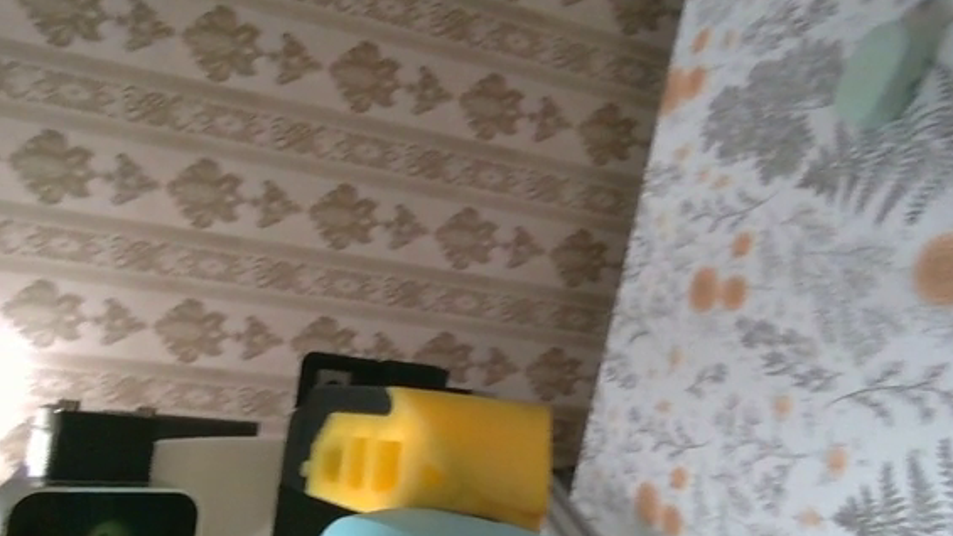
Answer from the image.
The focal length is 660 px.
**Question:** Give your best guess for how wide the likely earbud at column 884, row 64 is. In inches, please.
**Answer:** 1.7

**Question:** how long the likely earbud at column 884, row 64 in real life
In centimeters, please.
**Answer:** 8.4

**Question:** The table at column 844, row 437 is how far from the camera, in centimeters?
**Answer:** 40.8

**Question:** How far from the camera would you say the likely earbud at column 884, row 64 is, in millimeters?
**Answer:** 383

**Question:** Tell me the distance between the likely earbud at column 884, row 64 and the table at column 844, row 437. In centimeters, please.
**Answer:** 22.5

